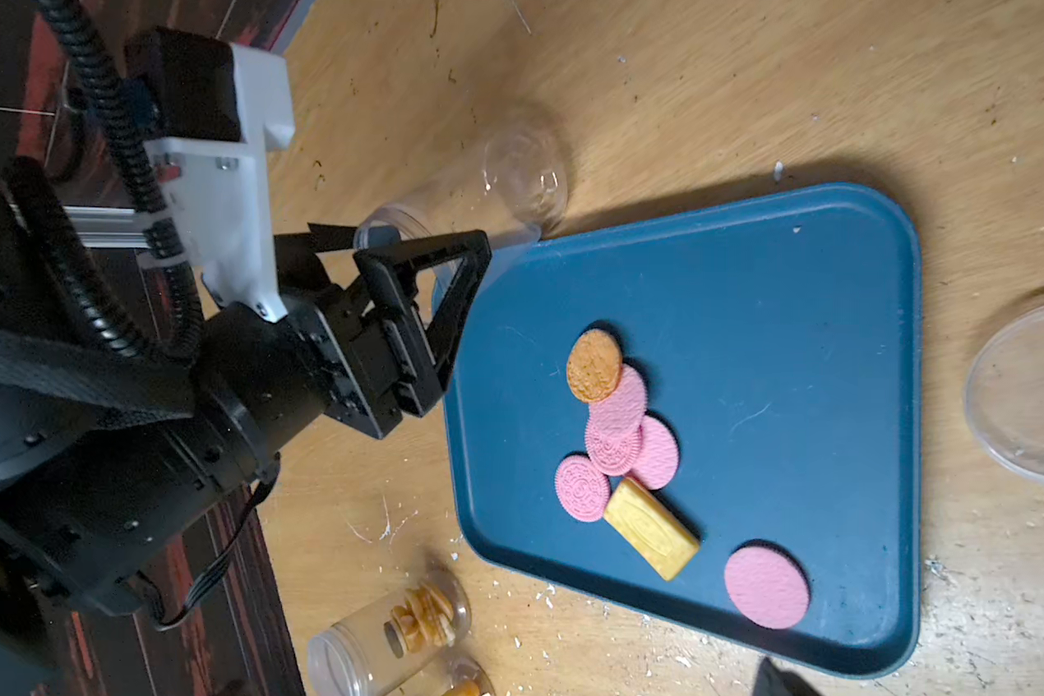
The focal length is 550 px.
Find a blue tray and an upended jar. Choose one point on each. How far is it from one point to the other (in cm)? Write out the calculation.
Blue tray: at (762, 309), depth: about 27.5 cm
Upended jar: at (384, 641), depth: about 43.7 cm
Offset in the image plane: about 31.5 cm
Depth offset = 43.7 - 27.5 = 16.2 cm
Total distance = sqrt(offset in the image plane^2 + depth offset^2) = sqrt(31.5^2 + 16.2^2) = 35.4 cm
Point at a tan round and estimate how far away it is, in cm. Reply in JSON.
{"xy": [598, 353], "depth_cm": 33.5}
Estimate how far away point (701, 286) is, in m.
0.294
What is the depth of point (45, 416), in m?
0.148
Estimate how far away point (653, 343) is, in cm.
31.8
